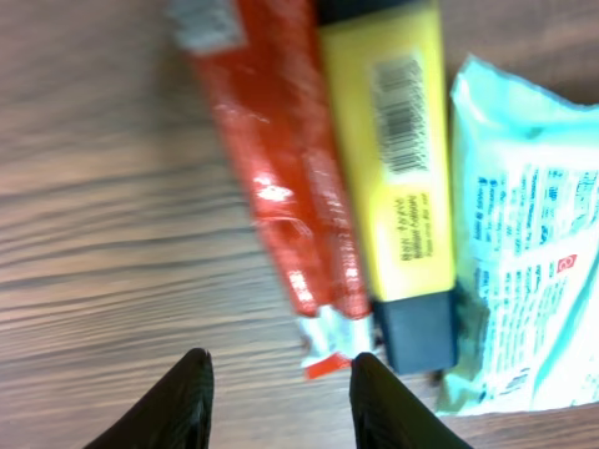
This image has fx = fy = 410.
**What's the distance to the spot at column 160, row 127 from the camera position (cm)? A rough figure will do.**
It's roughly 11 cm from the lens.

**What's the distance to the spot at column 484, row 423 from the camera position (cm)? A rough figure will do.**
It's roughly 18 cm from the lens.

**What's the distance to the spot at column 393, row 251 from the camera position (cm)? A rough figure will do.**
It's roughly 11 cm from the lens.

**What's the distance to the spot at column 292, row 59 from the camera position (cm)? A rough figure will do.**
It's roughly 9 cm from the lens.

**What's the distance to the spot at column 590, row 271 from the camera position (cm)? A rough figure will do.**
It's roughly 11 cm from the lens.

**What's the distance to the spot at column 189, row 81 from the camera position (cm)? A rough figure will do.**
It's roughly 10 cm from the lens.

